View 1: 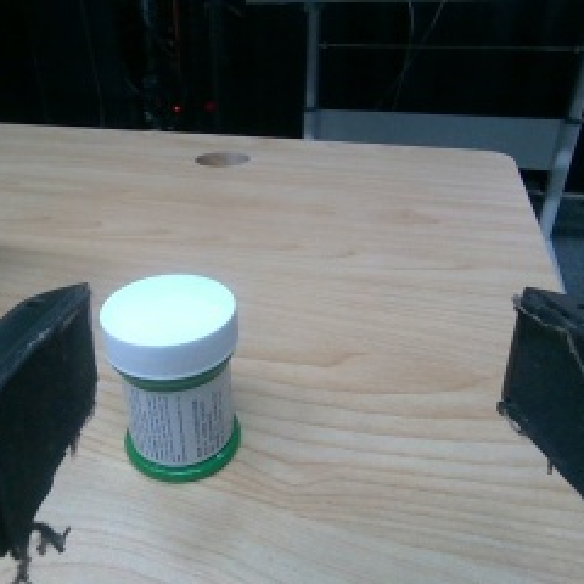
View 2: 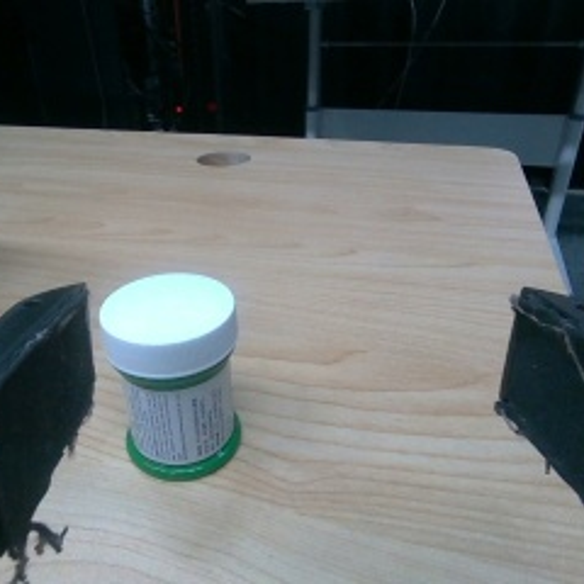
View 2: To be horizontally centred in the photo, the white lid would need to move right.
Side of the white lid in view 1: left.
